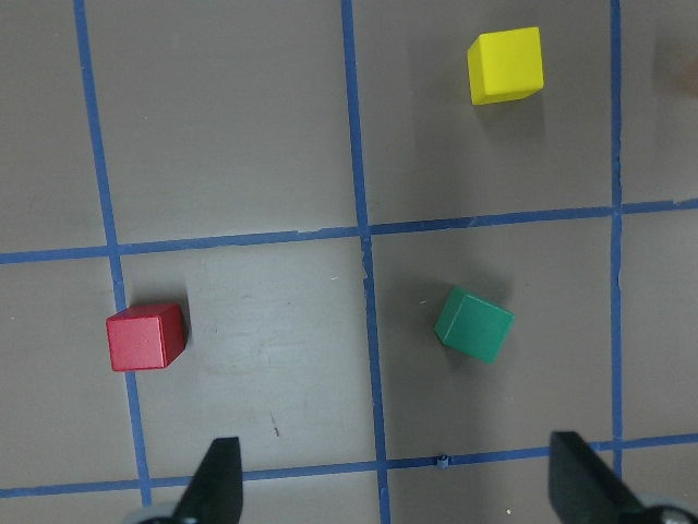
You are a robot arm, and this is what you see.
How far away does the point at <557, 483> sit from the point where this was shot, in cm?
about 13.9 centimetres
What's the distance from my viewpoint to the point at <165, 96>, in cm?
about 45.9 centimetres
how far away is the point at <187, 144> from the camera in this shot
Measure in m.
about 0.465 metres
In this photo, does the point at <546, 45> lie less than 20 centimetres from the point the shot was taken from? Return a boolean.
false
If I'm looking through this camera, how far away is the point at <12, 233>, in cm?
about 47.3 centimetres
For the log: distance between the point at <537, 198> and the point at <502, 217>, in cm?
about 3.7 centimetres
